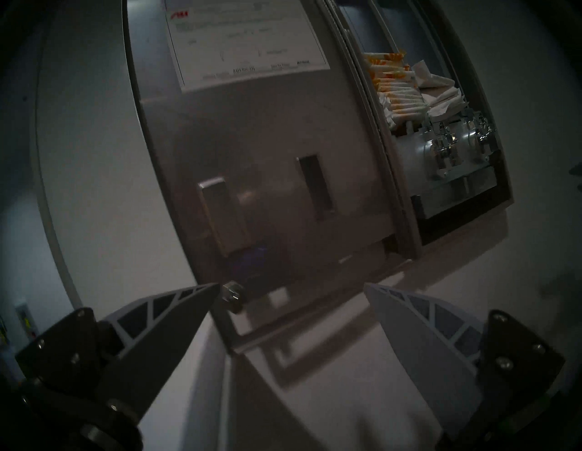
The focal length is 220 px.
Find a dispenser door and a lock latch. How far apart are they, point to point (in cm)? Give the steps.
Dispenser door: pixel (267, 125), depth ≈ 27.1 cm
Lock latch: pixel (232, 296), depth ≈ 25.7 cm
Gap in the image plane ≈ 21.3 cm
Depth gap = 27.1 - 25.7 = 1.4 cm
Total distance = √(gap in the image plane² + depth gap²) = √(21.3² + 1.4²) = 21.3 cm
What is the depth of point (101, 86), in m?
0.456
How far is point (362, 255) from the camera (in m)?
0.364
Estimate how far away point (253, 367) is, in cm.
33.7
